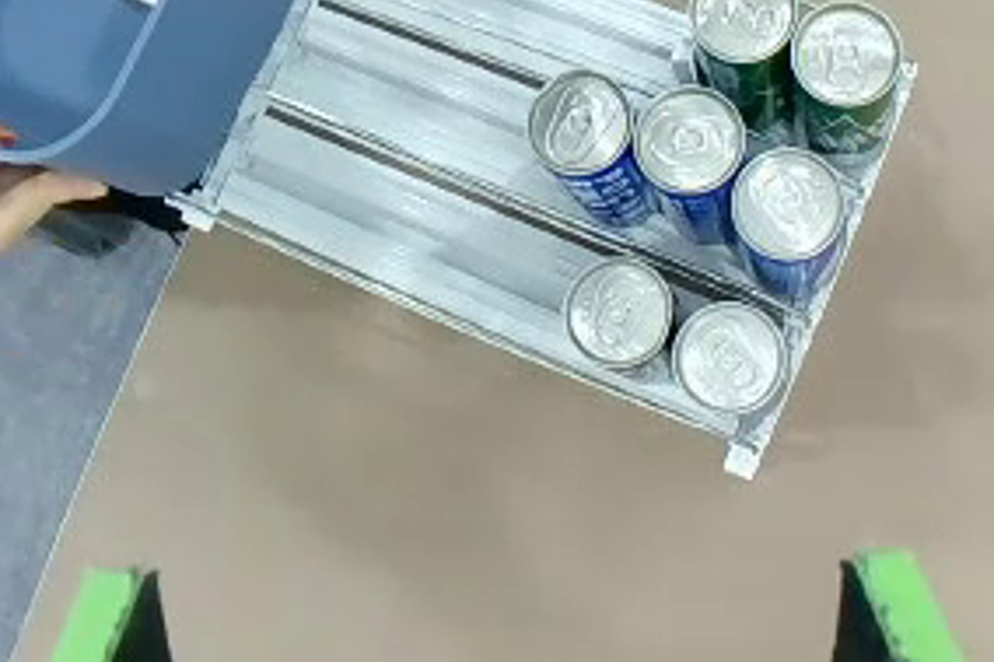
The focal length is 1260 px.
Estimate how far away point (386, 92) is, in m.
0.761
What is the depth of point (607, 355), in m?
0.577
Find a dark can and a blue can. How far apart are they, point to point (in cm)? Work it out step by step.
Dark can: at (582, 113), depth ≈ 58.7 cm
Blue can: at (785, 190), depth ≈ 55.3 cm
Gap across the image ≈ 9.6 cm
Depth gap = 58.7 − 55.3 = 3.4 cm
Distance = √(gap across the image² + depth gap²) = √(9.6² + 3.4²) = 10.2 cm
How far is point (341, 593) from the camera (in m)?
0.706
